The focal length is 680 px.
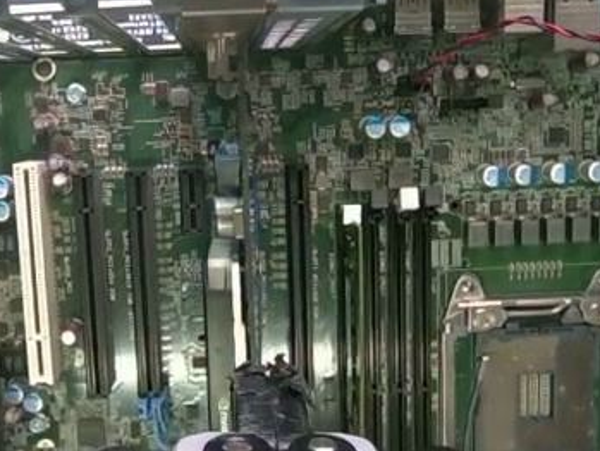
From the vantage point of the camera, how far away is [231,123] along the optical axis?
0.260 metres

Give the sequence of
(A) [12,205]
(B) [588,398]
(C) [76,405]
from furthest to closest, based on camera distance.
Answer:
(B) [588,398] > (C) [76,405] > (A) [12,205]

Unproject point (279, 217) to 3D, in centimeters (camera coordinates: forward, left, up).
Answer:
(26.7, 0.8, 0.3)

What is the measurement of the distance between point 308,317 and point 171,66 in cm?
11.2

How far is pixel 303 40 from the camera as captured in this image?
0.221 metres

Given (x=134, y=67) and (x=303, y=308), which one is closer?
(x=134, y=67)

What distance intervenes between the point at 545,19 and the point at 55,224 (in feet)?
0.643

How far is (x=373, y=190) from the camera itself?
25.4cm

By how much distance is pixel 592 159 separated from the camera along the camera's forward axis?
0.908 feet

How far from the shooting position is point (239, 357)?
0.678 ft

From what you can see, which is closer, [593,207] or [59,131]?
[59,131]

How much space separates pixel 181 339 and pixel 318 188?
82mm

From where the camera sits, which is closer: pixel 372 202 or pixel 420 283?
pixel 372 202

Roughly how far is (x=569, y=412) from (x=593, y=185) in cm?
9.4

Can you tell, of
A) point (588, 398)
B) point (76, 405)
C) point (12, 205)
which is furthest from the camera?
point (588, 398)

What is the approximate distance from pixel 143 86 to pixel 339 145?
79 mm

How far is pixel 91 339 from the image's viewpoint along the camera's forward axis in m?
0.266

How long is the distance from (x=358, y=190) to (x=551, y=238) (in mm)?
77

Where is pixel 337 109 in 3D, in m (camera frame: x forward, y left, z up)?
(0.263, -0.014, 0.045)

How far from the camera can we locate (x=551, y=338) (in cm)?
28.6

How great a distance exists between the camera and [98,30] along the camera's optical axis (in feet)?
0.584

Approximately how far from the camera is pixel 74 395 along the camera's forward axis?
10.65 inches

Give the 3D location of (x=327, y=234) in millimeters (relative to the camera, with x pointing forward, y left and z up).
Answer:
(270, -10, -3)
